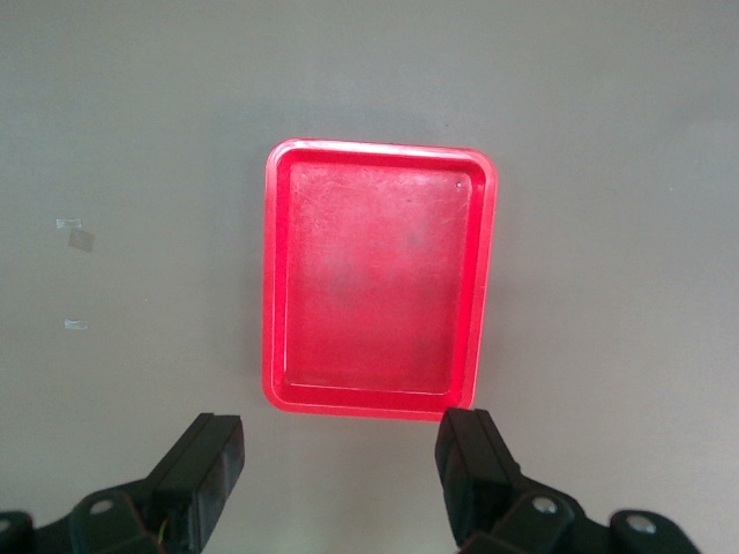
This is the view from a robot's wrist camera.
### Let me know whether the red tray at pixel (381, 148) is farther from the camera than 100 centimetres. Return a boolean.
False

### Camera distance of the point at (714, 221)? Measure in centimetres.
53.3

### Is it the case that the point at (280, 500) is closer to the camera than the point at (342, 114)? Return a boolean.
False

